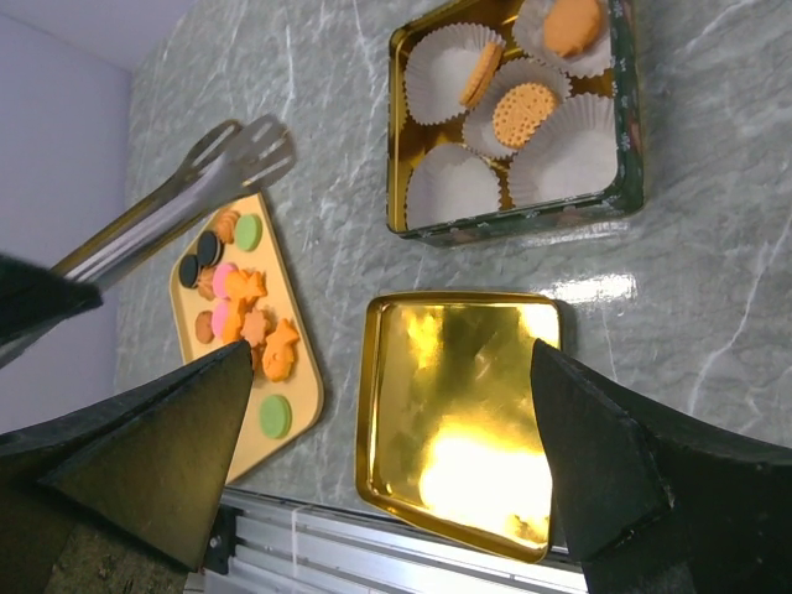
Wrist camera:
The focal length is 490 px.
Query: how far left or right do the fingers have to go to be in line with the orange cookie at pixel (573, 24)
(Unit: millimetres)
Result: Probably 115 mm to the right.
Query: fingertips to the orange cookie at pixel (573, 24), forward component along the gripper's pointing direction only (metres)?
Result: Close to 0.263 m.
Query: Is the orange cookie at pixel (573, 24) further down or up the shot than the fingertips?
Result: The orange cookie at pixel (573, 24) is further up in the shot.
